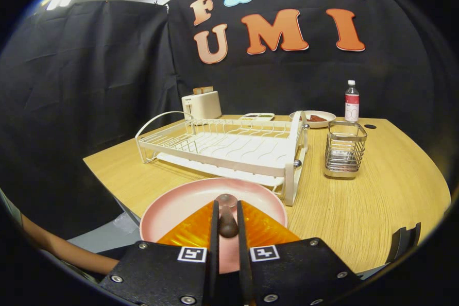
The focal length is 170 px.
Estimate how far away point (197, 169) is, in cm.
35.0
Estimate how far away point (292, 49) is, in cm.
70.7
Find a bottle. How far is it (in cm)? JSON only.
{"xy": [352, 102], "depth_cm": 49.8}
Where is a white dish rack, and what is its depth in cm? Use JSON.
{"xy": [225, 145], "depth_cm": 47.0}
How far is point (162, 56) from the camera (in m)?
1.060
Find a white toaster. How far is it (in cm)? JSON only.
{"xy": [201, 104], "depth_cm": 72.7}
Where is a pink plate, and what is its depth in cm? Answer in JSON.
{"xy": [194, 199], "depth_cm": 24.7}
